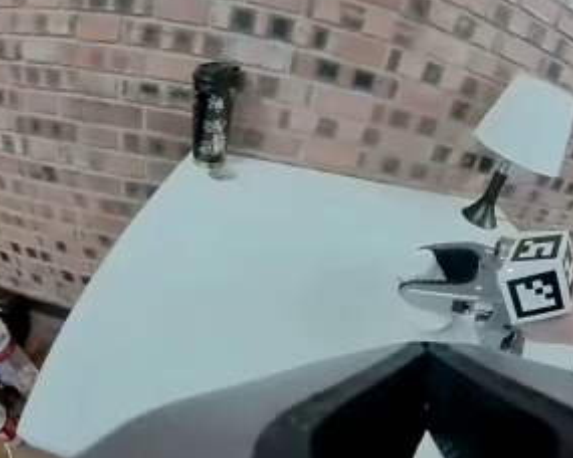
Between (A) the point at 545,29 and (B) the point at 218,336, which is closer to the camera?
(B) the point at 218,336

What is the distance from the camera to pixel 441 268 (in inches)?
14.79

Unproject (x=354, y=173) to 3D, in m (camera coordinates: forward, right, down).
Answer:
(0.727, 0.160, -0.135)

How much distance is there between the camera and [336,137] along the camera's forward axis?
0.679 metres

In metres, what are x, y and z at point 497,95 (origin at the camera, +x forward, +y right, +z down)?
(0.554, 0.475, -0.328)

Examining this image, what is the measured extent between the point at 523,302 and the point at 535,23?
673 millimetres

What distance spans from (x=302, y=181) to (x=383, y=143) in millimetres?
208

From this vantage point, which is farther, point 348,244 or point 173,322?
point 348,244

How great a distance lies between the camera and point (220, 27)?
0.576 meters

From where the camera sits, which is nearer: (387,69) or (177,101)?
(387,69)

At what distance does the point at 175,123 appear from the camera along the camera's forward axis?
70.6 cm

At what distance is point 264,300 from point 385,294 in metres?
0.172

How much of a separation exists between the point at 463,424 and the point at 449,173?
0.747m

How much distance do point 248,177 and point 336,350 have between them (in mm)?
412

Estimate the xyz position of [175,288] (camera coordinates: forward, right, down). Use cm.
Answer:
(40.7, -14.0, 7.3)

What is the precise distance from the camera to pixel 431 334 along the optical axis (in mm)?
374

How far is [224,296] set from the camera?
407 millimetres

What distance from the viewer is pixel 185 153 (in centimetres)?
74.5

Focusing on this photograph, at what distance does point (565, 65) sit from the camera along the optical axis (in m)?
0.466

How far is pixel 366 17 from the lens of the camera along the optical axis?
520 millimetres

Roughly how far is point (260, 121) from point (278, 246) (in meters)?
0.322
